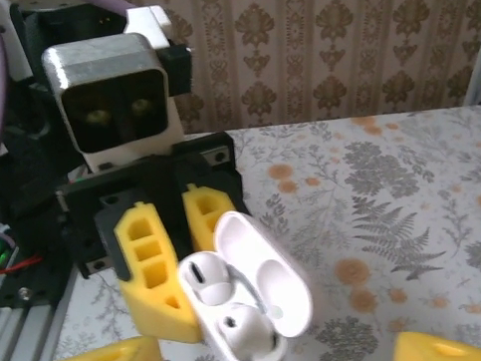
Is the earbud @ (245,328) currently positioned right of the claw?
No.
Moving the earbud toward the charging case @ (245,244): up or down, as seen in the picture?
Up.
Should the gripper move right or left so that it ends up farther from the charging case @ (245,244)?
Right.
